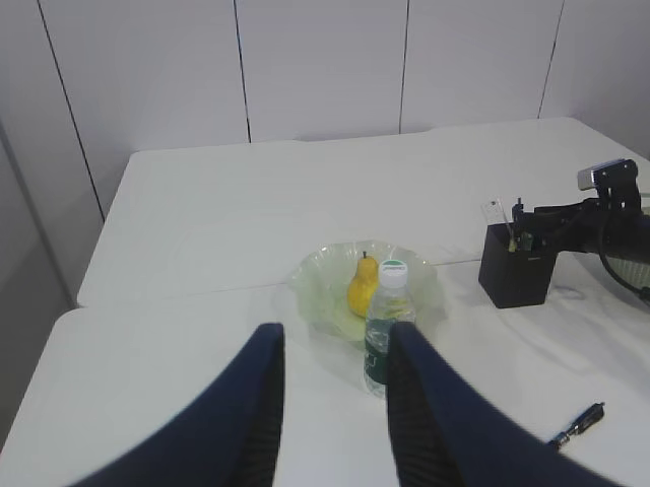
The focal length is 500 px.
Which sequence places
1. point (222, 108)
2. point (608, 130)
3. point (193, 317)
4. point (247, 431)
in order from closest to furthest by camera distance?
point (247, 431), point (193, 317), point (222, 108), point (608, 130)

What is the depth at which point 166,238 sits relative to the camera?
92.6 centimetres

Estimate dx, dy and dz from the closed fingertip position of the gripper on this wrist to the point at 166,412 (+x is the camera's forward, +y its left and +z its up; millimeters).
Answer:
(479, 193, -190)

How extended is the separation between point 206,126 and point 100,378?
751 millimetres

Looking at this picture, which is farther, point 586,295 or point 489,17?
point 489,17

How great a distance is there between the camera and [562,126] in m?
1.334

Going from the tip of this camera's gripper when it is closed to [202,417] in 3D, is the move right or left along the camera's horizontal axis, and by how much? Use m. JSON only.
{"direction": "left", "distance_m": 0.021}

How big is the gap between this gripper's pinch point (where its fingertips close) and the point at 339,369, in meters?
0.549

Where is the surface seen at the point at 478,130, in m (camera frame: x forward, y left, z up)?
(1.331, -0.406, 0.256)

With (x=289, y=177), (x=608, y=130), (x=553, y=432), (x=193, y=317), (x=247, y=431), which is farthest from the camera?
(x=608, y=130)

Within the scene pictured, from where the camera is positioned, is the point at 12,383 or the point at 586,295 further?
the point at 12,383

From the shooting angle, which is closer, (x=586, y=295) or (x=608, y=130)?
(x=586, y=295)

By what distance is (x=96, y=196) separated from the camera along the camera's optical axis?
1306 mm

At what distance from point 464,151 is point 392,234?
1.396 feet

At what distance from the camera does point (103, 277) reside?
0.830 meters

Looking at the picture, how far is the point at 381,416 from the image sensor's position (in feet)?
1.921

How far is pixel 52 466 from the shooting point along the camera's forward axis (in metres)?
0.544

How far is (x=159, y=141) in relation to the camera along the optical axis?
1.254 metres

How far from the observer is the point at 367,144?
4.183 feet

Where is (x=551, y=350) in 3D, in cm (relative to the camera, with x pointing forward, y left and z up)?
(66.7, -29.9, -16.4)

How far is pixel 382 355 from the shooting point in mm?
570

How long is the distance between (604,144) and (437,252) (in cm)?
65.4

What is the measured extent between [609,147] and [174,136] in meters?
1.065

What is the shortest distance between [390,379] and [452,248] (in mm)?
793

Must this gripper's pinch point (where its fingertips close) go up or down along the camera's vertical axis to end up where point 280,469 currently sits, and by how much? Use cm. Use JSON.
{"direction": "down", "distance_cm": 22.6}

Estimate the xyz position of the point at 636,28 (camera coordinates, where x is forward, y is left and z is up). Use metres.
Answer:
(1.267, -0.782, 0.499)

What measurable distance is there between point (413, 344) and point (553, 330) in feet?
2.218
